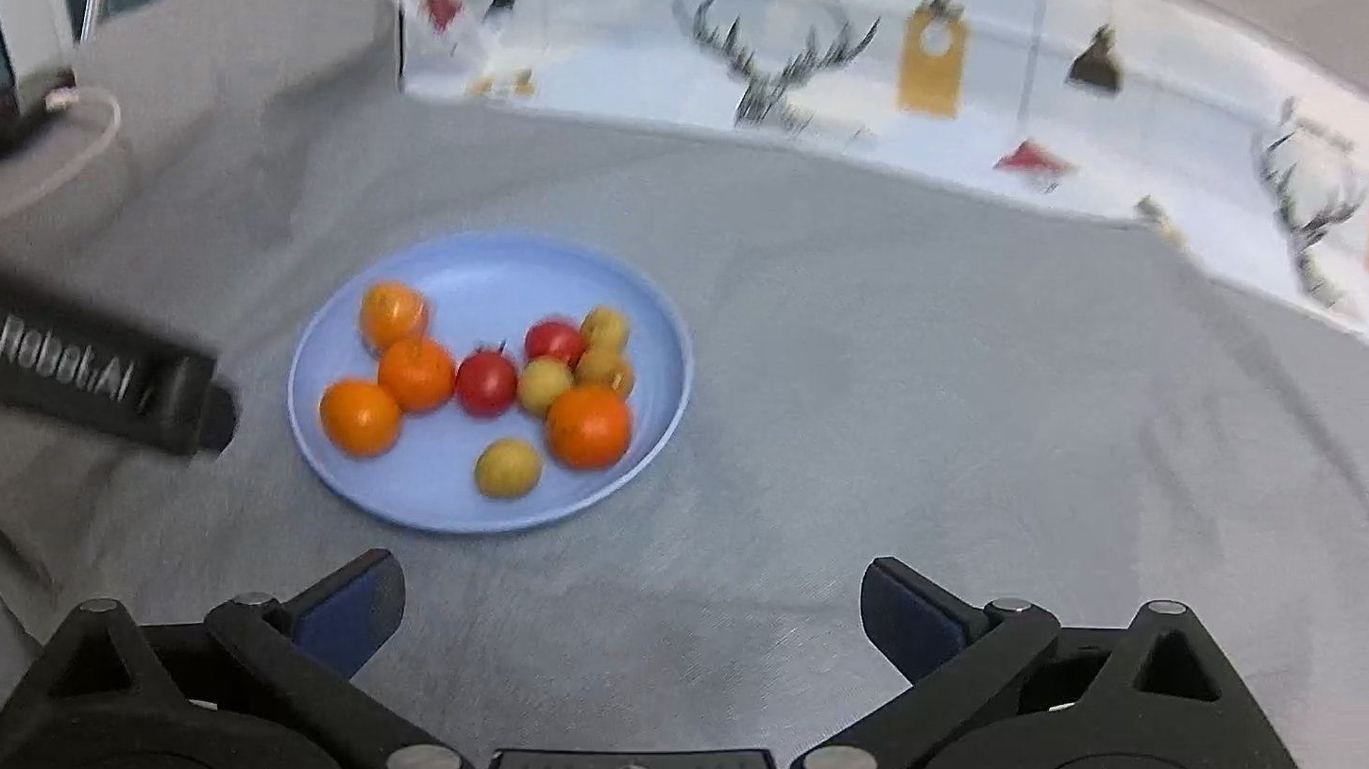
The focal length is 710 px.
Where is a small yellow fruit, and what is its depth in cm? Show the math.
Pixel: (506, 469)
Endpoints: (476, 465), (541, 471)
Size in pixels = √((541 - 476)² + (471 - 465)²) = 65 px
True size ≈ 2.9 cm
Distance = focal length · true size / size in pixels = 710 · 2.9 / 65 = 31.7 cm
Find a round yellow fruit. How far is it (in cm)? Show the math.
Pixel: (548, 376)
Endpoints: (521, 406), (562, 361)
Size in pixels = √((562 - 521)² + (406 - 361)²) = 61 px
True size ≈ 2.9 cm
Distance = focal length · true size / size in pixels = 710 · 2.9 / 61 = 33.8 cm
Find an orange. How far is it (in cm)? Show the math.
Pixel: (584, 422)
Endpoints: (546, 426), (631, 426)
Size in pixels = 631 - 546 = 85 px
True size ≈ 3.7 cm
Distance = focal length · true size / size in pixels = 710 · 3.7 / 85 = 30.9 cm
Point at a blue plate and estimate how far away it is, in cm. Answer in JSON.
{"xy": [490, 286], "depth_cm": 39.1}
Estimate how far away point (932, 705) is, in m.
0.066
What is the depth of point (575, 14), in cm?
62.6
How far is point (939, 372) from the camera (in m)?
0.373
